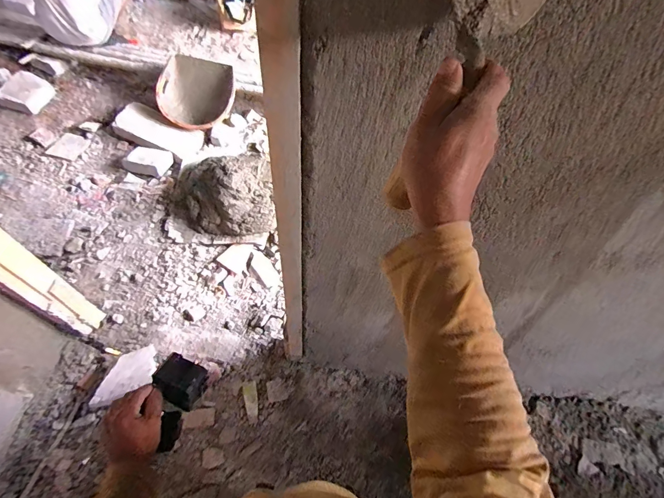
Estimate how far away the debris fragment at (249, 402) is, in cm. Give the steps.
Edge pixels: (248, 381), (253, 423)
Real size ≈ 16.1 cm
Size in the image = √((253 - 248)² + (423 - 381)²) = 42 px
Focal length ≈ 360 px
Distance from the camera = focal length · real size / size in the image = 360 · 16.1 / 42 = 138.0 cm
